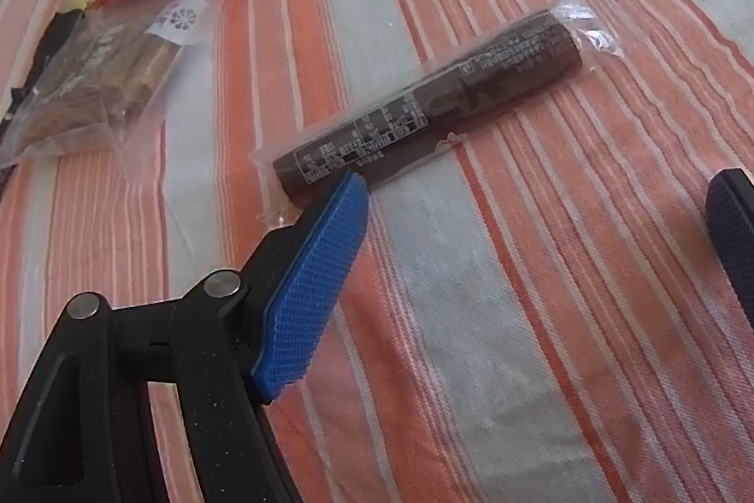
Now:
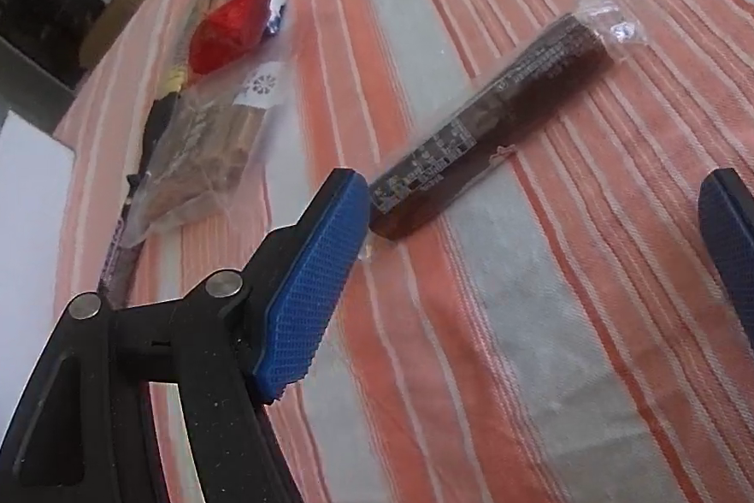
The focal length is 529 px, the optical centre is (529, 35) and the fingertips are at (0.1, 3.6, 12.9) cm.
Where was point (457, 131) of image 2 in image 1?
[409, 107]
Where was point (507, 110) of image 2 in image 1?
[466, 96]
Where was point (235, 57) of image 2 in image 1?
out of view
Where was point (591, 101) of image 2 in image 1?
[553, 104]
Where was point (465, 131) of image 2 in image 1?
[418, 109]
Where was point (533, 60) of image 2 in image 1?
[504, 48]
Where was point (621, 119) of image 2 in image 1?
[585, 128]
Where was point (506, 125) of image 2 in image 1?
[460, 112]
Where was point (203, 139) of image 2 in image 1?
[105, 64]
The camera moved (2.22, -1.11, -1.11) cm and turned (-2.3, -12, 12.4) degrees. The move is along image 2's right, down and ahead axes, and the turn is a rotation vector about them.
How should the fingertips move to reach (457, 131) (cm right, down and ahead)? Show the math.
Match in image 1: (409, 107)
Lens distortion: small
Without the rotation = (409, 107) rotated by (2.3, 12, -12.4) degrees = (537, 96)
Shift in x = 537 - 457 = 80 px
Pixels from centre = 537 - 529 = 8 px
Depth = (focal length · move right - pixels from centre · move ahead) / shift = (529 · 2.22 - 8 · (-1.11)) / 80 = (1174.38 - (-8.88)) / 80 = 1183.26 / 80 = 14.8 cm
Right of the camera = (x - centre x) · depth / focal length = (457 - 529) · 14.8 / 529 = -2.0 cm
Down from the camera = (y - centre y) · depth / focal length = (131 - 35) · 14.8 / 529 = 2.7 cm
From the fingertips = (right, down, depth) - fingertips = (-2.0, 2.7, 14.8) - (0.1, 3.6, 12.9) = (-2.1, -0.9, 1.9) cm
Would closing now pinch that exact spot? no
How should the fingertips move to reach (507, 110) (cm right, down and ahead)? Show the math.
Match in image 1: (466, 96)
Lens distortion: small
Without the rotation = (466, 96) rotated by (2.3, 12, -12.4) degrees = (589, 75)
Shift in x = 589 - 507 = 82 px
Pixels from centre = 589 - 529 = 60 px
Depth = (focal length · move right - pixels from centre · move ahead) / shift = (529 · 2.22 - 60 · (-1.11)) / 82 = (1174.38 - (-66.6)) / 82 = 1240.98 / 82 = 15.1 cm
Right of the camera = (x - centre x) · depth / focal length = (507 - 529) · 15.1 / 529 = -0.6 cm
Down from the camera = (y - centre y) · depth / focal length = (110 - 35) · 15.1 / 529 = 2.1 cm
From the fingertips = (right, down, depth) - fingertips = (-0.6, 2.1, 15.1) - (0.1, 3.6, 12.9) = (-0.7, -1.5, 2.2) cm
Would closing now pinch that exact spot? no
